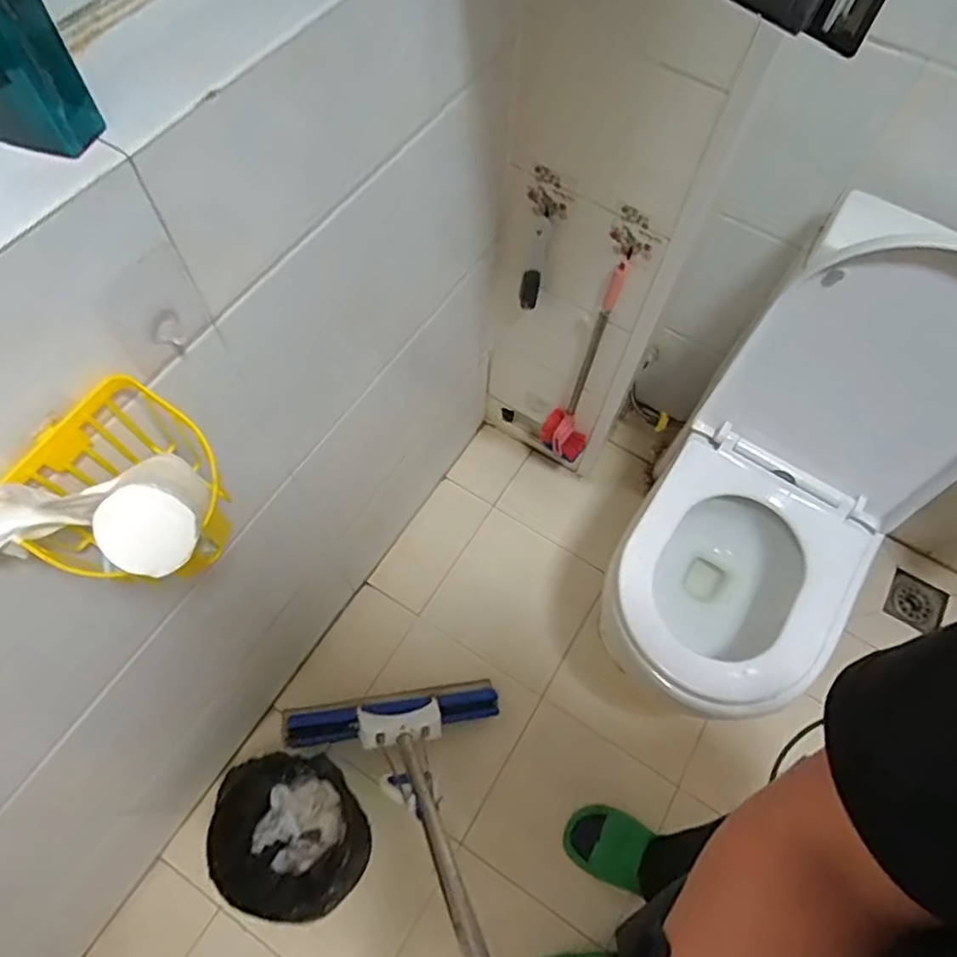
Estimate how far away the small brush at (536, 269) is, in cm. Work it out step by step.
Edges: (545, 216), (525, 311)
Actual span parallel to the image plane ≈ 15.5 cm
Span in the image = √((545 − 525)² + (311 − 216)²) = 97 px
Focal length ≈ 630 px
Depth = focal length × actual span / span in the image = 630 × 15.5 / 97 = 100.7 cm
